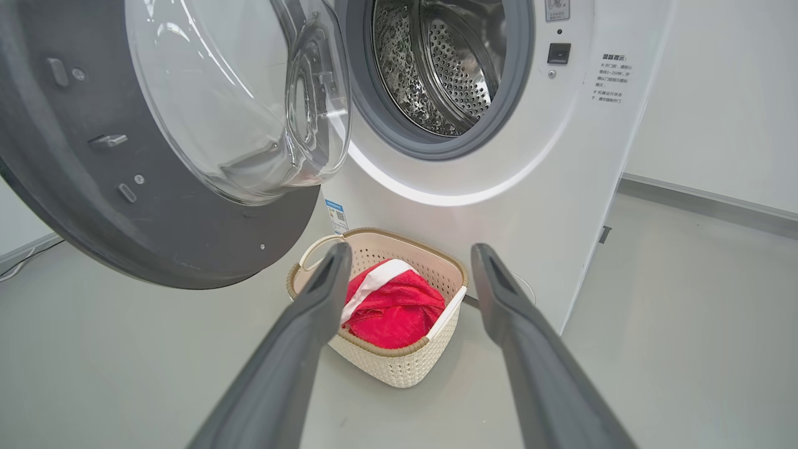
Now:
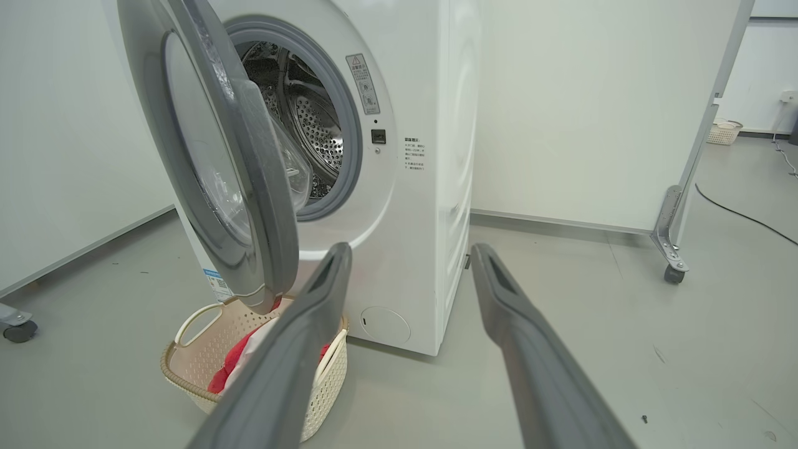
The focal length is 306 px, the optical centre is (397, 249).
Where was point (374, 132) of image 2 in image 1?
[553, 47]
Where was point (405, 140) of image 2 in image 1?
[604, 57]
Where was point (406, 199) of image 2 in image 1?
[579, 141]
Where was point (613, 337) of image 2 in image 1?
[797, 361]
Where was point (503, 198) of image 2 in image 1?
[668, 160]
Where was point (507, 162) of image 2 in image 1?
[687, 112]
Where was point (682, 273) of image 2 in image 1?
out of view
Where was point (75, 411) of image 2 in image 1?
[211, 311]
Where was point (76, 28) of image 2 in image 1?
out of view
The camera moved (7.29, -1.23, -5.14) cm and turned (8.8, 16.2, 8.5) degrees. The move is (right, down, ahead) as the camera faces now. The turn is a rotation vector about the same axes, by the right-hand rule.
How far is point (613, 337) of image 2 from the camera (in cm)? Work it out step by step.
Same point in image 1: (797, 361)
Lens distortion: too large to triangulate
Estimated depth ≈ 64.3 cm
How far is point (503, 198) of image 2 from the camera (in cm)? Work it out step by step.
Same point in image 1: (668, 160)
Lens distortion: too large to triangulate
Estimated depth ≈ 98.9 cm
